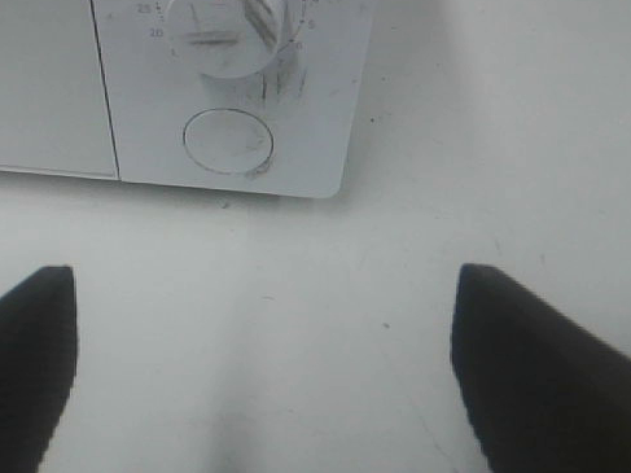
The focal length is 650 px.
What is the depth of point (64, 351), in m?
0.11
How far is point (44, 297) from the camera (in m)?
0.10
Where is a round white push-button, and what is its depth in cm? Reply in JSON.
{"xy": [229, 143], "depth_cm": 25.5}
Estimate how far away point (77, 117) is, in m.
0.25
